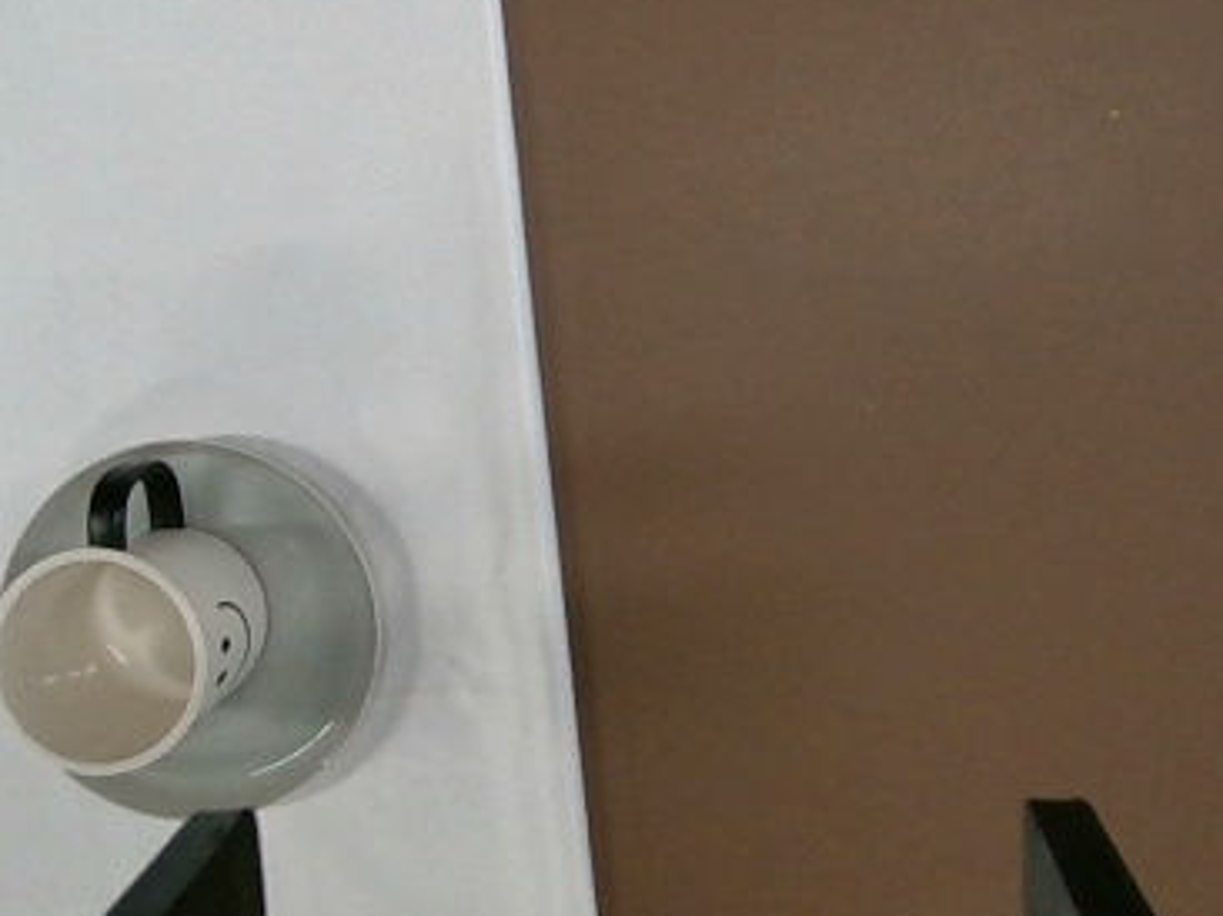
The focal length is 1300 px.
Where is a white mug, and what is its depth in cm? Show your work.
Position in the image: (125, 636)
Edge pixels: (50, 555), (206, 711)
Apparent size = sqrt((206 - 50)**2 + (711 - 555)**2) = 221 px
True size ~ 9.8 cm
Distance from the camera = focal length * true size / apparent size = 1300 * 9.8 / 221 = 57.6 cm
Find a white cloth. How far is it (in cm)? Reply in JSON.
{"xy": [101, 18], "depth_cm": 61.1}
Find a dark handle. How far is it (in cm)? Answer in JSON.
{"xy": [115, 486], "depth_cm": 58.0}
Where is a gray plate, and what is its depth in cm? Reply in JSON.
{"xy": [279, 727], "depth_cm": 62.5}
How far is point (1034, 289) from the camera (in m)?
0.610
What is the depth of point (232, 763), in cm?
62.7
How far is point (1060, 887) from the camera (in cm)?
12.9
